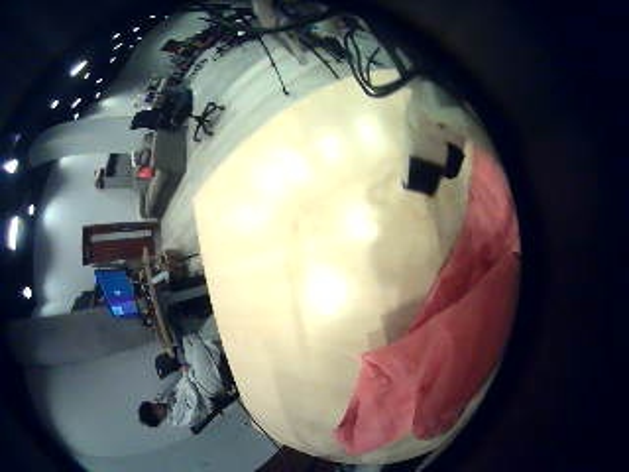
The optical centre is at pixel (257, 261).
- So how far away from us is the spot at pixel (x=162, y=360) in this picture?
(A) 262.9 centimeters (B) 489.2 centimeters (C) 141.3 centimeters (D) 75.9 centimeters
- C
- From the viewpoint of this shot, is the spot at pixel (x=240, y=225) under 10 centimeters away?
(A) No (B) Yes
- A
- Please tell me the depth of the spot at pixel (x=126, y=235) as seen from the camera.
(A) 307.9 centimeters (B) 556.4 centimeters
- A
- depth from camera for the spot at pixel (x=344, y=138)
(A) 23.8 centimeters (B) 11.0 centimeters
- B
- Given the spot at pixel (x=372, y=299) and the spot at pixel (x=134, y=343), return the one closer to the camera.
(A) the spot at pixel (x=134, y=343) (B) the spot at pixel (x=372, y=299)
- B
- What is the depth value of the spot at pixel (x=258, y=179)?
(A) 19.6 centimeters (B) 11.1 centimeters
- A
